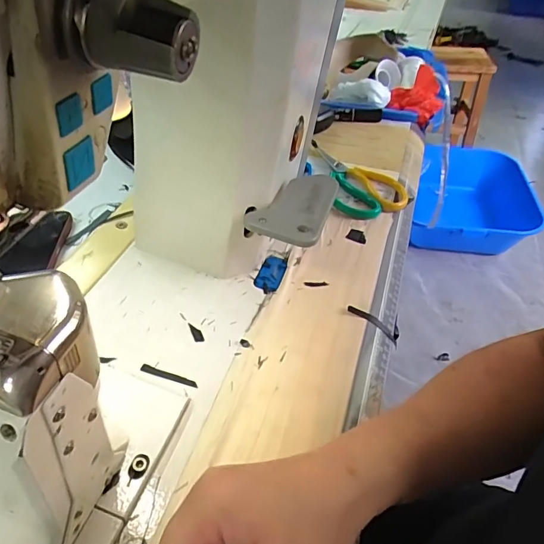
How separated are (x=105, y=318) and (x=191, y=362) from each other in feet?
0.299

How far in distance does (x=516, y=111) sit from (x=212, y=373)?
2.457 m

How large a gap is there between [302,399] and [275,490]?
182mm

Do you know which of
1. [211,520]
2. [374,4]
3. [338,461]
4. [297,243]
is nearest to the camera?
[211,520]

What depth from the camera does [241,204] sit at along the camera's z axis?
1.419 feet

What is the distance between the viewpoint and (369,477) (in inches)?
8.83

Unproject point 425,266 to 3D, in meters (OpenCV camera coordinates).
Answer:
(0.520, -0.019, 1.562)

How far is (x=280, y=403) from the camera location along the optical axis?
15.25 inches

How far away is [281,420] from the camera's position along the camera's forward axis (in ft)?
1.223

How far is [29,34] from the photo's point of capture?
0.115 metres

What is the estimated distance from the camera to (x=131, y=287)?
448 millimetres

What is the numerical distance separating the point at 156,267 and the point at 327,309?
0.181 m

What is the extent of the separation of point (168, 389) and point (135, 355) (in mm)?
43

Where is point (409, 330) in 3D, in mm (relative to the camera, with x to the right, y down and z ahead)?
(405, 171, 1359)

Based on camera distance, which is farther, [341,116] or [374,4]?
[374,4]

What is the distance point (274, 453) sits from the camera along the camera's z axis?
352 mm

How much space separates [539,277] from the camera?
1544 mm

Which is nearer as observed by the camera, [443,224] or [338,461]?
[338,461]

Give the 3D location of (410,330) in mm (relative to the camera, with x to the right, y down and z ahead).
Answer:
(410, 171, 1359)

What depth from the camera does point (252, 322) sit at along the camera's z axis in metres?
0.445

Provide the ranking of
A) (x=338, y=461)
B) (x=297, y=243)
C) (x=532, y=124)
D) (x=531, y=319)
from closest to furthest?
(x=338, y=461) → (x=297, y=243) → (x=531, y=319) → (x=532, y=124)

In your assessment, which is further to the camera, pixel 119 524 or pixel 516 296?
pixel 516 296

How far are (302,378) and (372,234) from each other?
21.8 centimetres
